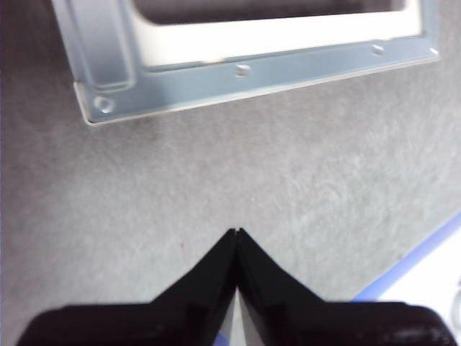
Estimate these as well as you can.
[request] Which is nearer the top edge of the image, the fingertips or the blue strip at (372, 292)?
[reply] The fingertips.
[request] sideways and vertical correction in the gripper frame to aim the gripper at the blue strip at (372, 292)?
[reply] Right 15.4cm; down 18.6cm.
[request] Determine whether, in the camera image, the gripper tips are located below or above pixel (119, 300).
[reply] Above.
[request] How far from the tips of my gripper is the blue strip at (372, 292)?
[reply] 31.2cm.
